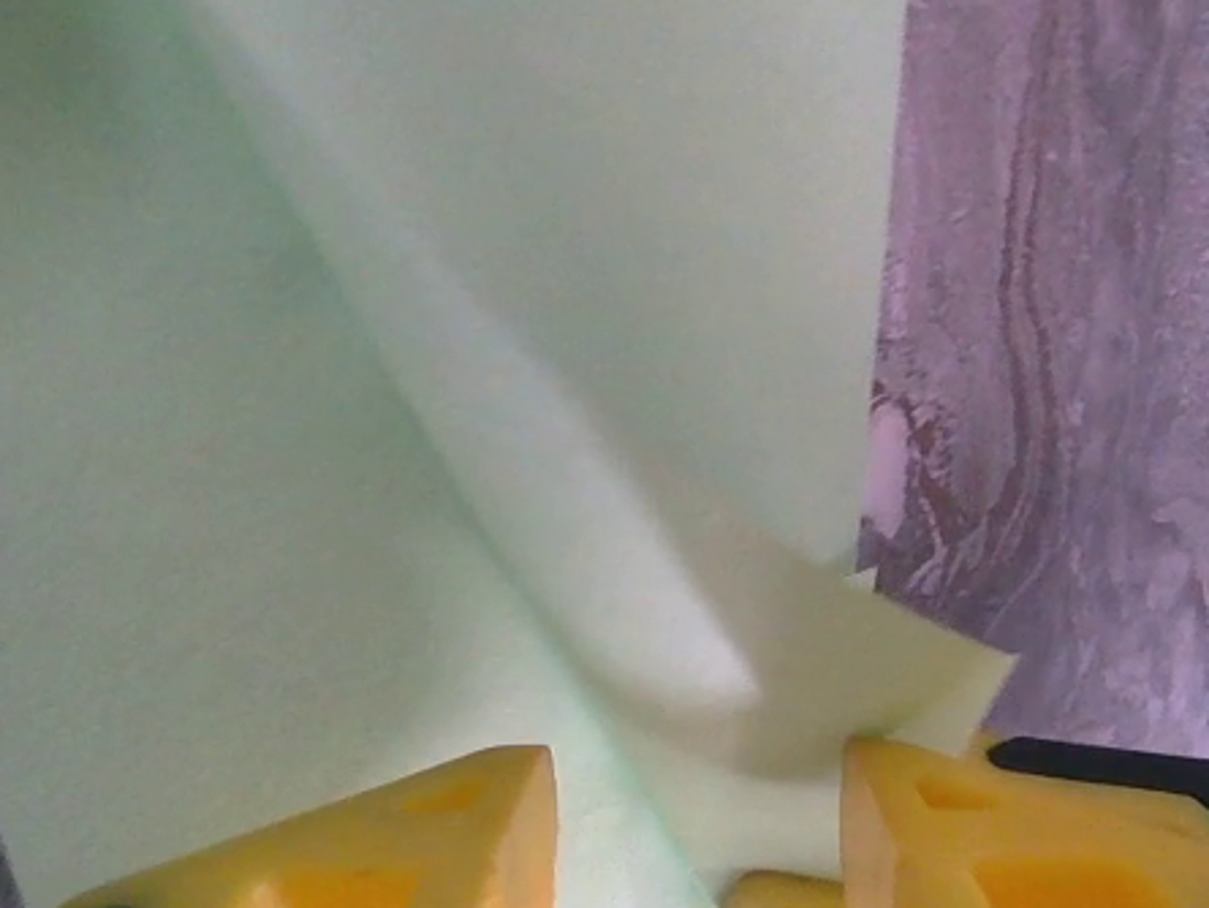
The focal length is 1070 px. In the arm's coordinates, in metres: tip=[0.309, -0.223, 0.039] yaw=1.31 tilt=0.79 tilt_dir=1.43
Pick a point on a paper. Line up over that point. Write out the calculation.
Paper: at (479, 159)
Where the gripper would land: (526, 685)
Gap right in the picture ≈ -0.002 m
Gap up in the picture ≈ 0.053 m
Picture right, in the arm's axes = (cos(yaw), sin(yaw)) = (cos(1.31), sin(1.31)) = (0.258, 0.966)
Picture up, in the arm's axes = (-sin(yaw), cos(yaw)) = (-0.966, 0.258)
Move = gap right * picture right + gap up * picture up = -0.002 * (0.258, 0.966) + 0.053 * (-0.966, 0.258) = (-0.052, 0.012) m
New position = tip + move = (0.309, -0.223) + (-0.052, 0.012) = (0.257, -0.211) m
Distance to move = sqrt((-0.052)^2 + 0.012^2) = 0.053 m
Already lined up (within 0.02 m)? 0.053 >= 0.02, so no
